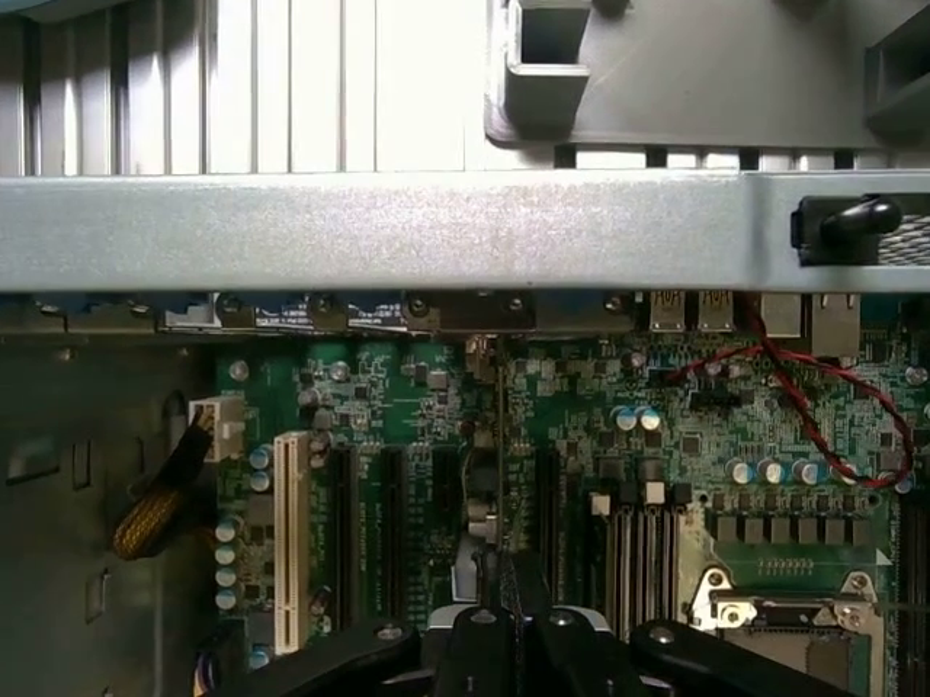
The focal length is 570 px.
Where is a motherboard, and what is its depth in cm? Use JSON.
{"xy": [676, 500], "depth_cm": 21.0}
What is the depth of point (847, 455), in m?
0.23
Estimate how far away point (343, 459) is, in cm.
22.7
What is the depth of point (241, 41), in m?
0.25
